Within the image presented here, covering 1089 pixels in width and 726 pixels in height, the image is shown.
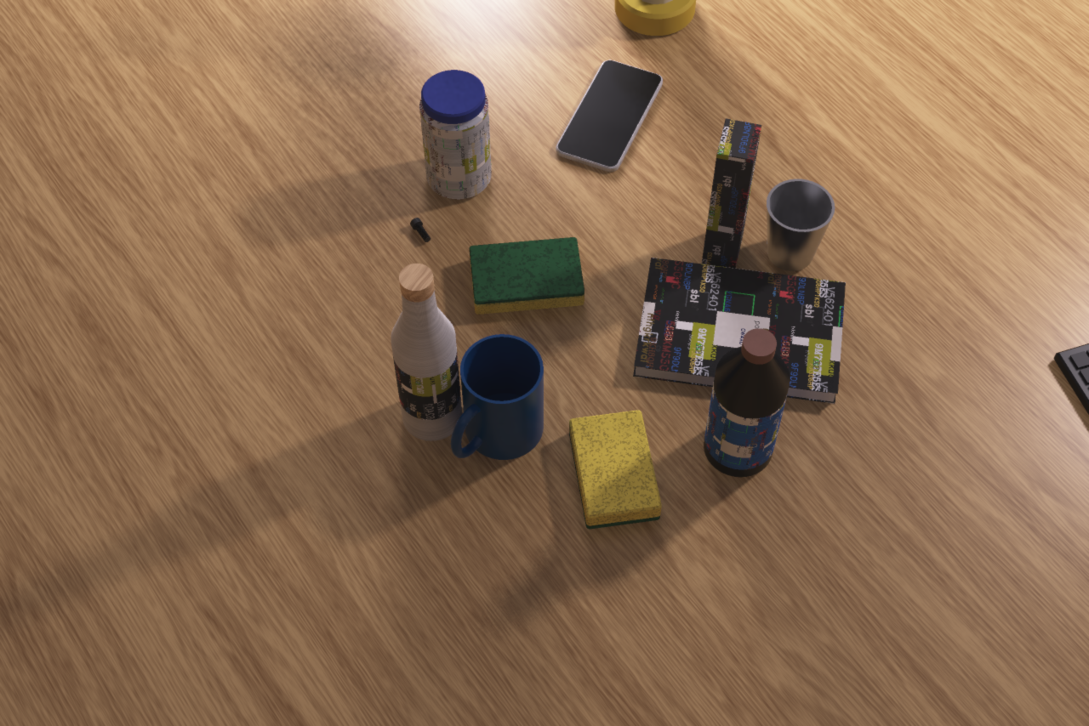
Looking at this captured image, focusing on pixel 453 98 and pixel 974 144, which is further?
pixel 974 144

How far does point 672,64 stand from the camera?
1808 mm

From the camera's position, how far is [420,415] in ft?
4.879

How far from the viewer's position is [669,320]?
158.2 cm

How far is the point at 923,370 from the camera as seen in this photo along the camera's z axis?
1.572m

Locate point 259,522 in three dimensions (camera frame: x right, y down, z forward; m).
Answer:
(-0.272, 0.153, 1.476)

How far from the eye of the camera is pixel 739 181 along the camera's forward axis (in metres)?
1.520

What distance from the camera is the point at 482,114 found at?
1606 millimetres

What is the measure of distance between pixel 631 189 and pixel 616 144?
0.201ft

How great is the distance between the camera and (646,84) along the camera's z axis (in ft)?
5.838

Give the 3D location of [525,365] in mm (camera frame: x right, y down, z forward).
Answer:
(-19, 2, 1497)

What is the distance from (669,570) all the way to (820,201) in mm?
433

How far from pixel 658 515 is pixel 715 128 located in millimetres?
507

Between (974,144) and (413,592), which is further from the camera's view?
(974,144)

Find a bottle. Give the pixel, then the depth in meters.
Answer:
[746, 406], 1.397 meters

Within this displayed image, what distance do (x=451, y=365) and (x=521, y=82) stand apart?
0.487 meters

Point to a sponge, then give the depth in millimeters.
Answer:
(527, 275), 1608 millimeters

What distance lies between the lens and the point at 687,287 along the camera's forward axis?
1606 mm

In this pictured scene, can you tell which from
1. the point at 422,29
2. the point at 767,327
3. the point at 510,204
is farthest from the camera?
the point at 422,29
